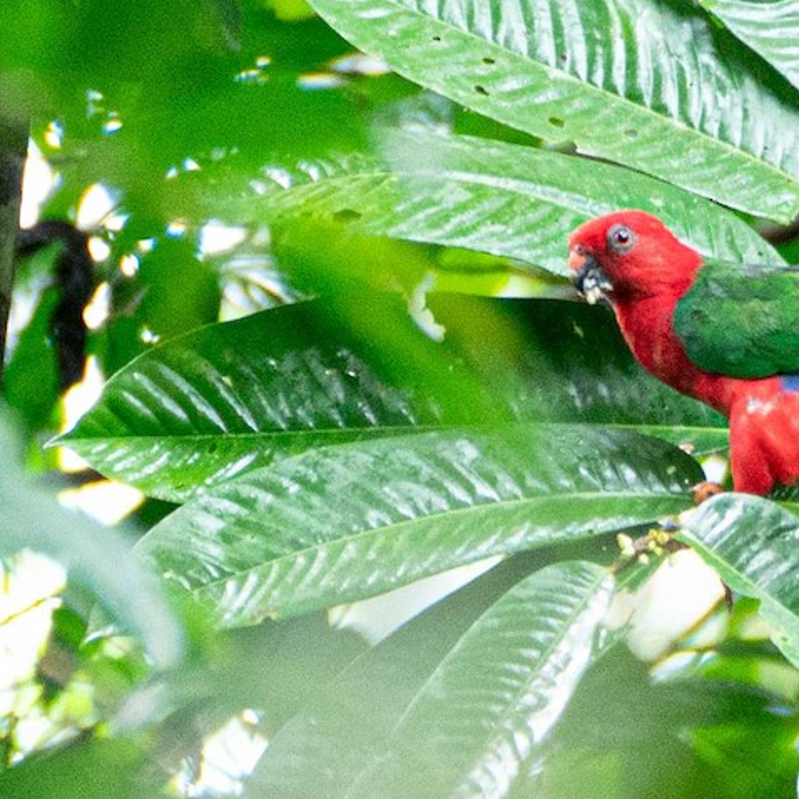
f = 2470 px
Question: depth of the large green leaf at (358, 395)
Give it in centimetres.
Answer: 105.7 cm.

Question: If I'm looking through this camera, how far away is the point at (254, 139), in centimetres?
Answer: 59.1 cm.

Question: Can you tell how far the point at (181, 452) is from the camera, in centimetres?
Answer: 104.5 cm.

